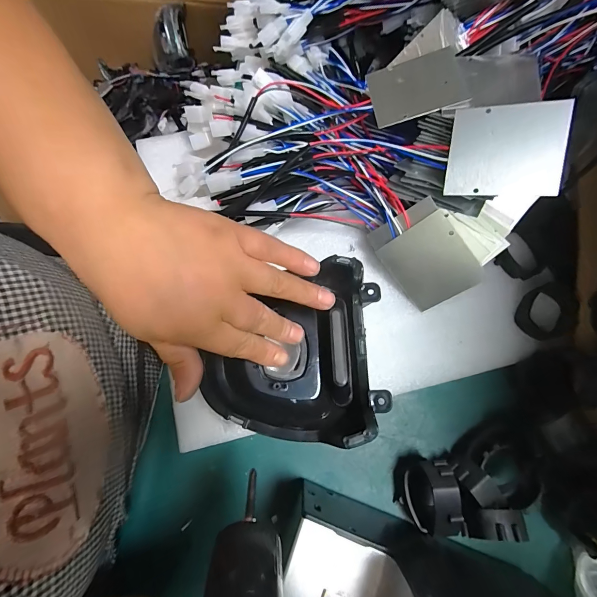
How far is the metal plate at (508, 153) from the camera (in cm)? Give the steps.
Edges: (450, 147), (568, 147)
Real span ≈ 8.2 cm
Apparent span = 568 − 450 = 118 px
Focal length ≈ 330 px
Depth = focal length × real span / apparent span = 330 × 8.2 / 118 = 22.9 cm
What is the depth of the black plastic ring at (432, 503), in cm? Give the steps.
Edges: (432, 460), (432, 536)
Real span ≈ 5.7 cm
Apparent span = 536 − 460 = 76 px
Depth = focal length × real span / apparent span = 330 × 5.7 / 76 = 24.8 cm
